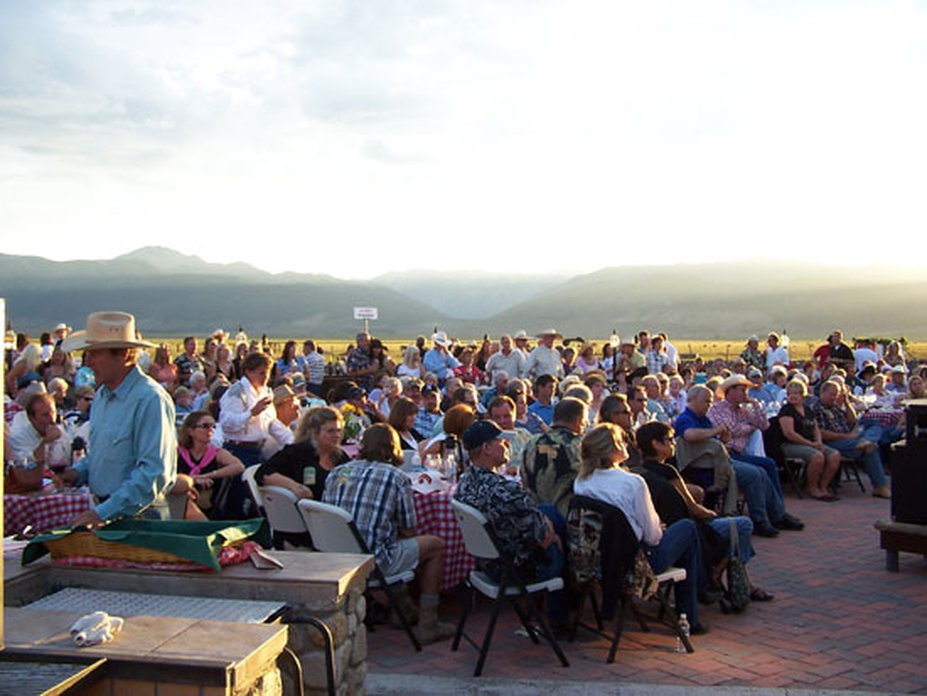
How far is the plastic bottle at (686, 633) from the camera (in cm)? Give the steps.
Edges: (684, 613), (681, 652)
True size ≈ 22.8 cm
Size in pixels = √((684 − 681)² + (652 − 613)²) = 39 px
Focal length ≈ 910 px
Distance = focal length × true size / size in pixels = 910 × 22.8 / 39 = 532.0 cm
